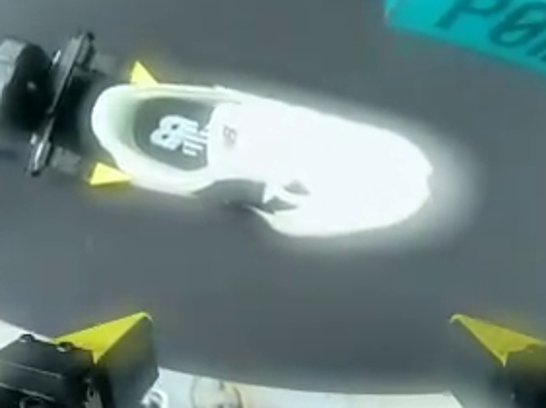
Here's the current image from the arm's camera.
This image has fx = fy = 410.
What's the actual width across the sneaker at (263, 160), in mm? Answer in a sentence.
Measured across, the sneaker at (263, 160) comes to 89 mm.
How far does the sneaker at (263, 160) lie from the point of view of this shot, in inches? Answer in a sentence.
In this image, the depth of the sneaker at (263, 160) is roughly 12.3 in.
